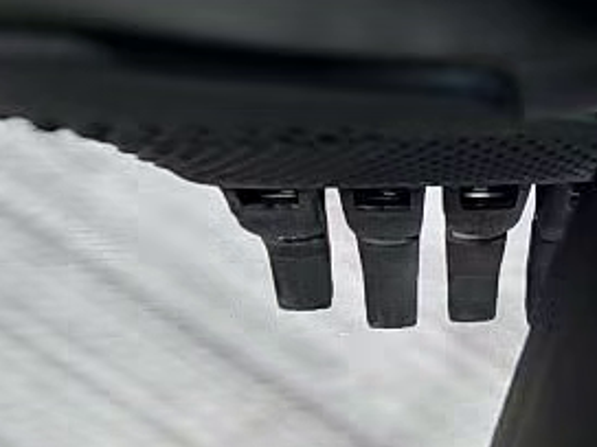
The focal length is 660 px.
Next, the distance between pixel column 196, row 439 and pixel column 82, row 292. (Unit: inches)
7

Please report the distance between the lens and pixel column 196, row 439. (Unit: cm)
66

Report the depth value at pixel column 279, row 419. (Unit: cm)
64

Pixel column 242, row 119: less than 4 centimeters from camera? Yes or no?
No.

